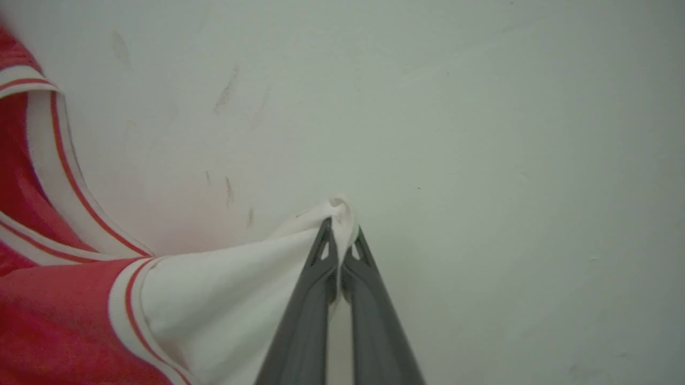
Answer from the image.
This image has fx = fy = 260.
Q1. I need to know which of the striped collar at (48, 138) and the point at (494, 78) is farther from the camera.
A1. The striped collar at (48, 138) is more distant.

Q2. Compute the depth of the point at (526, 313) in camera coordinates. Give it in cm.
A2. Maybe 16.1 cm.

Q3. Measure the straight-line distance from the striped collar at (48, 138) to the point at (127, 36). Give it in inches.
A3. Around 3.9 in, point to point.

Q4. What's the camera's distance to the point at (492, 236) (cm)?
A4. 14.2 cm, roughly.

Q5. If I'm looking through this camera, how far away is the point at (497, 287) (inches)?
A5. Estimated at 6.1 in.

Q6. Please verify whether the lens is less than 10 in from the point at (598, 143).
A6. Yes

